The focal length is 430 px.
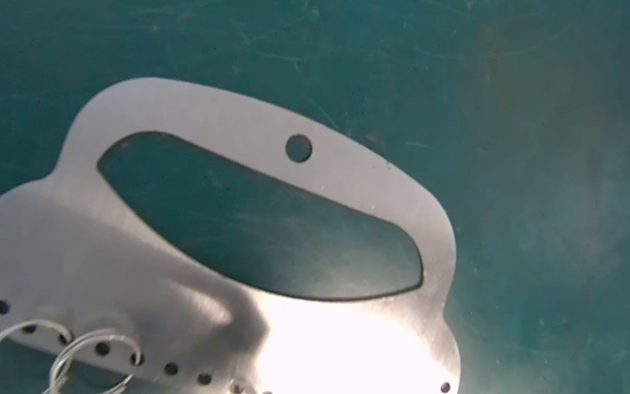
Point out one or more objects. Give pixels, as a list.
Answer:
- keyring (161, 259)

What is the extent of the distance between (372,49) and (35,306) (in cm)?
12.1

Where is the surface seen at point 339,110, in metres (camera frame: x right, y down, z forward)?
(0.007, -0.024, 0.135)

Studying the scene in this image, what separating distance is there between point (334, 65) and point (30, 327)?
112 mm

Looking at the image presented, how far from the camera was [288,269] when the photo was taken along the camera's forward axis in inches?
5.25

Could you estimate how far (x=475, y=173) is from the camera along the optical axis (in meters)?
0.15

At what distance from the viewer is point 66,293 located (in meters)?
0.12

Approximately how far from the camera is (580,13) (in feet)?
0.50

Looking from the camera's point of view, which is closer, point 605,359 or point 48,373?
point 48,373

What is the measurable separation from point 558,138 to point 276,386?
12.2 cm

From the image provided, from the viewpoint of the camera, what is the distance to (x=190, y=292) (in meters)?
0.13

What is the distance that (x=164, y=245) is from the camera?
125mm

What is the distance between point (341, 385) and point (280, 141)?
0.07m

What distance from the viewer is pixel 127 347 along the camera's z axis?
0.12m

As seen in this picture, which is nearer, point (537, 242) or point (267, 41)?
point (267, 41)

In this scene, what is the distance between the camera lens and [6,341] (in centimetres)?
11.7

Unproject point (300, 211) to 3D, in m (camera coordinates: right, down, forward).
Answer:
(-0.005, 0.005, 0.134)
